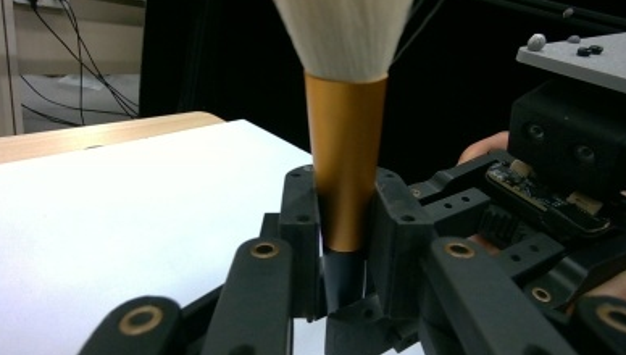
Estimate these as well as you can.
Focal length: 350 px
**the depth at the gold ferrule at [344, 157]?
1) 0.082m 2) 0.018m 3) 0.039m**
1

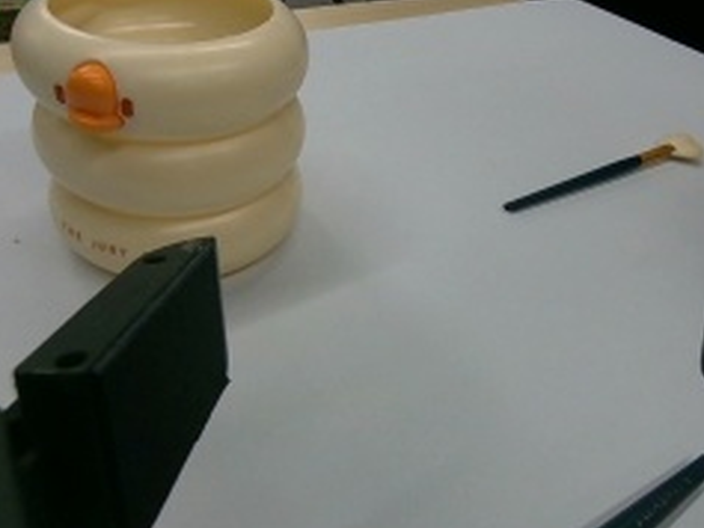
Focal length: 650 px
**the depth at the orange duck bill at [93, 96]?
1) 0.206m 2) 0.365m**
1

